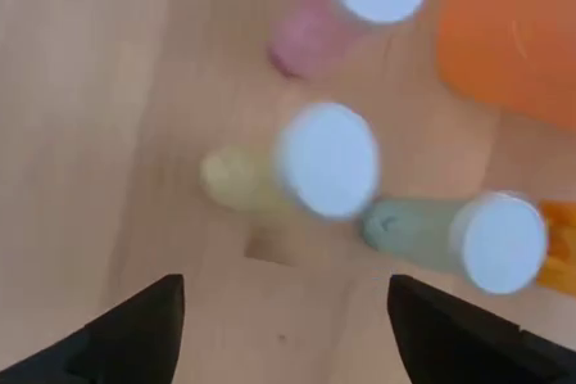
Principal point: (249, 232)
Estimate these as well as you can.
**Taking the point where the gripper's fingers meet when closed as the origin, give the x, y, z location of the pink-bodied bottle in cm along the camera axes, x right, y down, z forward.**
(0.9, -7.2, -0.1)

